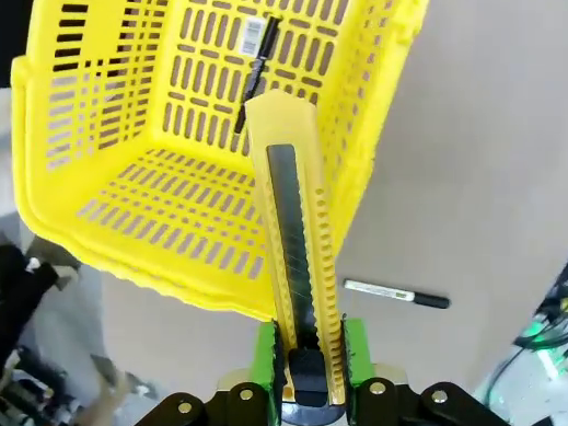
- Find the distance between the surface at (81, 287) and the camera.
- The camera is 1.771 meters from the surface at (81, 287).
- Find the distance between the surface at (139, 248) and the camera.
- The camera is 0.296 meters from the surface at (139, 248).
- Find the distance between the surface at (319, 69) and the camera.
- The camera is 0.379 meters from the surface at (319, 69).
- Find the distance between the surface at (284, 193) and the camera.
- The camera is 0.120 meters from the surface at (284, 193).
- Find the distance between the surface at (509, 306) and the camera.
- The camera is 0.454 meters from the surface at (509, 306).
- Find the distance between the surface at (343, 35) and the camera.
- The camera is 0.357 meters from the surface at (343, 35).
